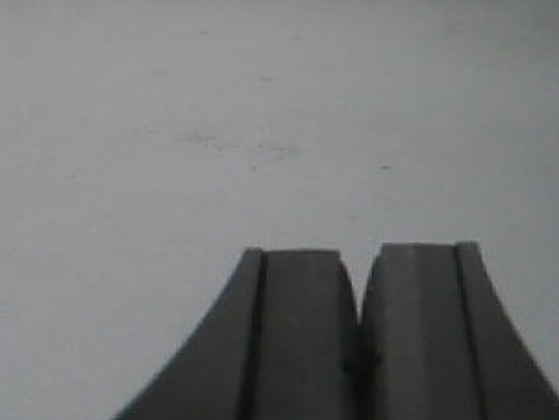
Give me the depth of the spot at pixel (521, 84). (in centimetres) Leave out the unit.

274.0

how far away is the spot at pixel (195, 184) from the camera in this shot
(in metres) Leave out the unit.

2.213

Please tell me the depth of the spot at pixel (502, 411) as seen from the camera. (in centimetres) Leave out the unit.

10.2

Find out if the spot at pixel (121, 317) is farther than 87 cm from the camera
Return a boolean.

True

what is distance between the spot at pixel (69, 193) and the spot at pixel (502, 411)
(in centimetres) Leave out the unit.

216.0

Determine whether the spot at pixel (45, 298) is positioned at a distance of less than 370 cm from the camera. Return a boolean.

True

